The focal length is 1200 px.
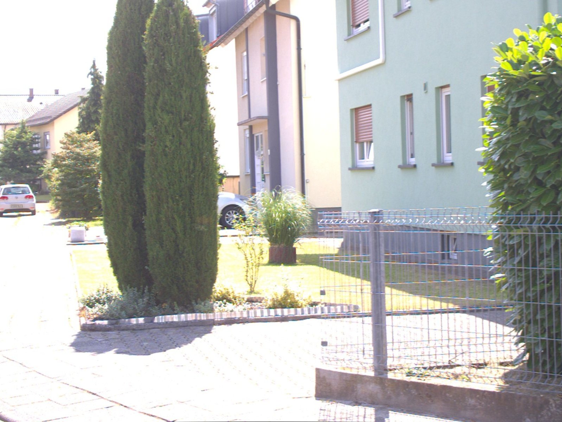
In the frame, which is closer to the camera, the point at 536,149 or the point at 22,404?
the point at 536,149

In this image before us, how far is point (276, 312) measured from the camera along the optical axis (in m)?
12.5

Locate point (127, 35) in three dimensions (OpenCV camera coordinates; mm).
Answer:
(-1661, -1884, 12979)

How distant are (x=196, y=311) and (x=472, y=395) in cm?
550

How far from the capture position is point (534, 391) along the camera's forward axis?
7.24m

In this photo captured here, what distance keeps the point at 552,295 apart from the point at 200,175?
223 inches

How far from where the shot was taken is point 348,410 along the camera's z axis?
7974mm

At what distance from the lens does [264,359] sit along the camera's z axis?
10106 mm

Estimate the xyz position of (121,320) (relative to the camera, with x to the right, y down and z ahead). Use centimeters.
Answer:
(-167, 114, 1257)

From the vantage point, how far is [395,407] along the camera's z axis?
7.71 metres

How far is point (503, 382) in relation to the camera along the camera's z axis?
7725 mm

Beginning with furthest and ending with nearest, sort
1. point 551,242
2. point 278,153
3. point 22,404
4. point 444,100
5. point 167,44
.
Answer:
point 278,153, point 444,100, point 167,44, point 22,404, point 551,242

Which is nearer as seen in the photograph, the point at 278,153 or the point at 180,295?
the point at 180,295

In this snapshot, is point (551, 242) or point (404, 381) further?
point (404, 381)

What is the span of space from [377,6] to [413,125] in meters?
3.71

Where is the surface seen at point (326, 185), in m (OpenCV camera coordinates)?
(1.27, -0.72, 33.42)

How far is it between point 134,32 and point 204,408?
19.1ft

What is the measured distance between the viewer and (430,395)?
7553 millimetres

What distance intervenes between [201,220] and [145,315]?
1.17 metres

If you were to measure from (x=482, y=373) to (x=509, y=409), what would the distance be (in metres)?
1.04

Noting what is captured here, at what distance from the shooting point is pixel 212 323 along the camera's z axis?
1213cm

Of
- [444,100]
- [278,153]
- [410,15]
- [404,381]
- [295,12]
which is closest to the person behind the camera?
[404,381]

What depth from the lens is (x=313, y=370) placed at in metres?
9.54
